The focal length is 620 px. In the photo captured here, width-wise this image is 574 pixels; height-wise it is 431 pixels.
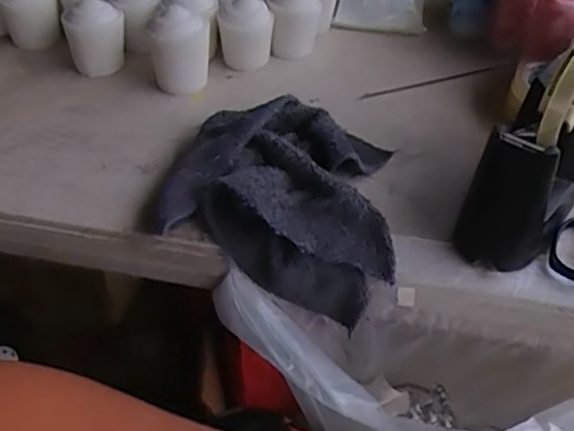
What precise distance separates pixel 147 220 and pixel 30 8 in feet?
1.064

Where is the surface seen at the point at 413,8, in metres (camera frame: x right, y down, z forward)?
(0.156, -0.255, 0.753)

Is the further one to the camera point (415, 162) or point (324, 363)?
point (415, 162)

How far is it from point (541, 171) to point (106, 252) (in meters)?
0.318

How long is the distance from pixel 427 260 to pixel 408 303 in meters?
0.035

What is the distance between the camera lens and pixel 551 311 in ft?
1.407

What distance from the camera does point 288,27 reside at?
2.133 ft

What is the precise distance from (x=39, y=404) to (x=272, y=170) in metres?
0.236

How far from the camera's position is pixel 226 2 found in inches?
24.65

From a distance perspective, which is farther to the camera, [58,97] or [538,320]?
[58,97]

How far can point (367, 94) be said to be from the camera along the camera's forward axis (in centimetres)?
63.3

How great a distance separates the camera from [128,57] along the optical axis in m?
0.650

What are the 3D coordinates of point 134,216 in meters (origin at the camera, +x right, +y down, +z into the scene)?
(-0.116, 0.001, 0.477)

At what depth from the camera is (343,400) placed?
0.436 metres

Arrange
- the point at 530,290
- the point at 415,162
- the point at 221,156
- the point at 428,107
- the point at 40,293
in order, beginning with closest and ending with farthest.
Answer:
1. the point at 530,290
2. the point at 221,156
3. the point at 415,162
4. the point at 428,107
5. the point at 40,293

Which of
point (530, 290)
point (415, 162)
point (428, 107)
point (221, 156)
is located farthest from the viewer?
point (428, 107)

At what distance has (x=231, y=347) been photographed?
3.034ft

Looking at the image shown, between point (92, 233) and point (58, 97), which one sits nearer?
point (92, 233)

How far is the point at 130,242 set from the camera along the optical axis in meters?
0.474

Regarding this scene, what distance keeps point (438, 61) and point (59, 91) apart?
395mm

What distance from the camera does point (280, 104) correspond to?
53.4 cm

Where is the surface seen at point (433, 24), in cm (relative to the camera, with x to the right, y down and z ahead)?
(17.6, -22.9, 73.6)

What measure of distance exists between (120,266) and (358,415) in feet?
0.693
